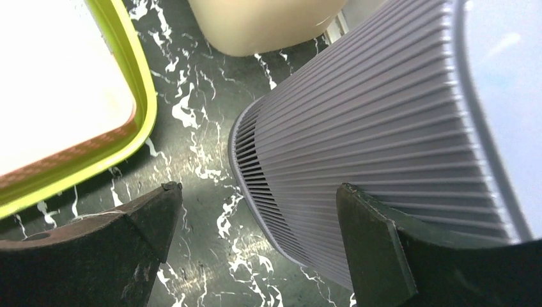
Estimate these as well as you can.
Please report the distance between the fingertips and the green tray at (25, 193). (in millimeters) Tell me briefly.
218 mm in a straight line.

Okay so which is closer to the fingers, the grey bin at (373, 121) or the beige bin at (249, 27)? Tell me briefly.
The grey bin is nearer.

